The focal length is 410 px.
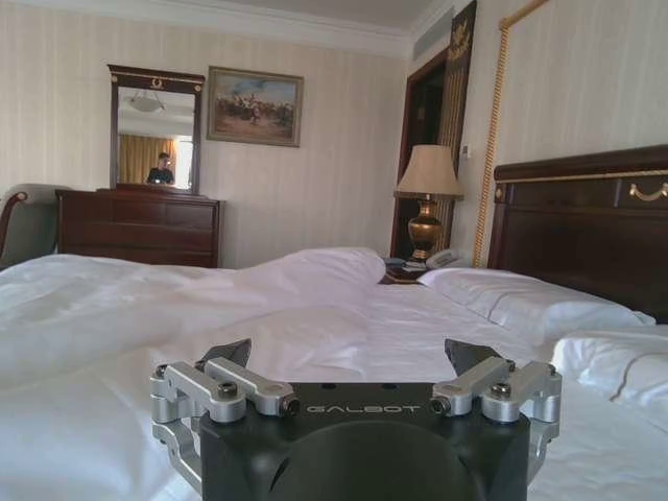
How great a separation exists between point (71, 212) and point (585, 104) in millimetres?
3161

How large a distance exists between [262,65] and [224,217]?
4.367ft

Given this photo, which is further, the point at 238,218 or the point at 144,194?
the point at 238,218

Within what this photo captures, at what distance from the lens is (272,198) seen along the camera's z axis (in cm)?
360.9

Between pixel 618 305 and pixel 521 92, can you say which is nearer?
pixel 618 305

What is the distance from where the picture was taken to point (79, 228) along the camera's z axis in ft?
9.61

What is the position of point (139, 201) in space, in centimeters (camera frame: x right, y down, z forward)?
(-138.9, -37.6, 298.3)

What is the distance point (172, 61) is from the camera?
10.884 feet

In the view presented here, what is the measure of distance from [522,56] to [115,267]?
211.6 cm

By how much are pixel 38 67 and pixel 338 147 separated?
2456 mm

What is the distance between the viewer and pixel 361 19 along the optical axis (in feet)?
11.21

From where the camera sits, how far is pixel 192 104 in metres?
3.34

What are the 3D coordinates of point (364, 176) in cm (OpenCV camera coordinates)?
(32.5, -69.4, 372.0)

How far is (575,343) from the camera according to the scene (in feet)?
3.16

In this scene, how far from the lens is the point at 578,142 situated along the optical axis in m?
1.63

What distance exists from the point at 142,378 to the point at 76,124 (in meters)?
3.63

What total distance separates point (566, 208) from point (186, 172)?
2836mm

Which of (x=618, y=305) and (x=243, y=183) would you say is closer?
(x=618, y=305)

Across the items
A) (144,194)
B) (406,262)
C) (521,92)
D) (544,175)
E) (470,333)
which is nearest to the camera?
(470,333)

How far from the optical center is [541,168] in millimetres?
1753

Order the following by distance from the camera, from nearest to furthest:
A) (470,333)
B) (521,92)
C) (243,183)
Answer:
(470,333) < (521,92) < (243,183)

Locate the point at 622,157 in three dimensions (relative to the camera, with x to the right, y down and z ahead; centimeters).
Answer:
(98.5, -32.3, 135.8)

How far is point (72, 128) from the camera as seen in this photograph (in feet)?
10.68
